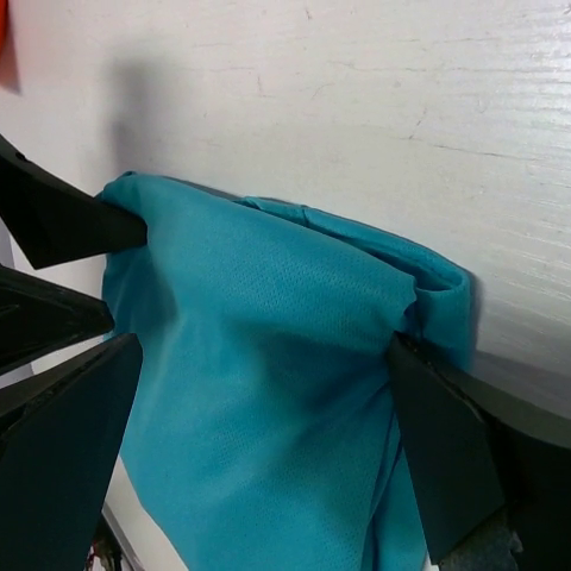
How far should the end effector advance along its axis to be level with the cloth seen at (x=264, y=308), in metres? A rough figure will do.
approximately 0.02 metres
